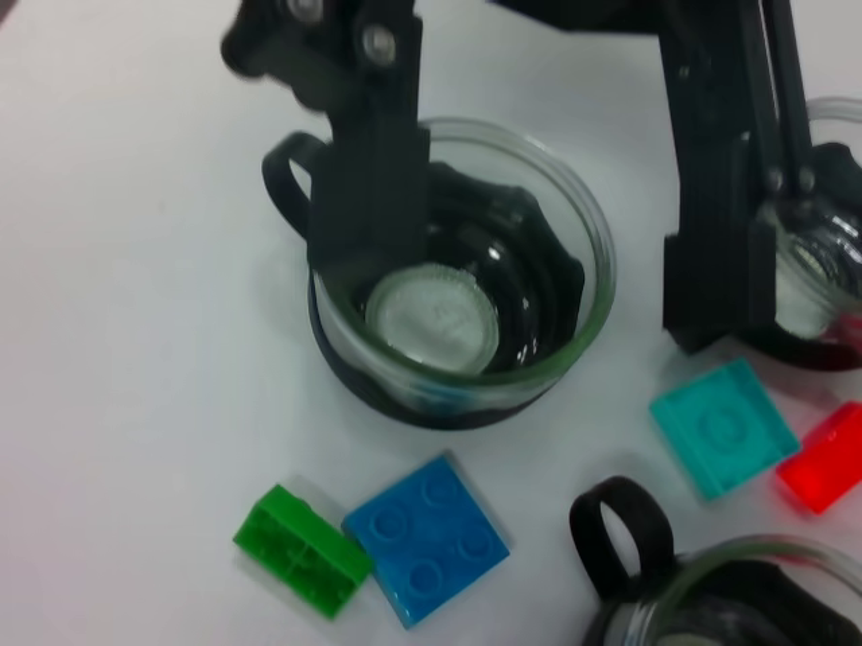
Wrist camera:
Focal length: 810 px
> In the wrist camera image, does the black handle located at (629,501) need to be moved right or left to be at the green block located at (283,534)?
Left.
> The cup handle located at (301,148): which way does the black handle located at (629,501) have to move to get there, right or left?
Left.
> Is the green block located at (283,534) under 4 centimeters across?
Yes.
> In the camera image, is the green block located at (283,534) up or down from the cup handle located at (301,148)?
Down.
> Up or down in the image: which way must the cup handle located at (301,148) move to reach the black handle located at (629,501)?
Down.
